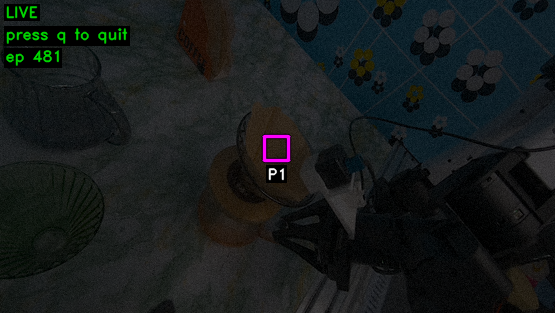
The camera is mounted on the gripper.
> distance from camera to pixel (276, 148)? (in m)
0.273
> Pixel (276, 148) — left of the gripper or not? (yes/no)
Yes
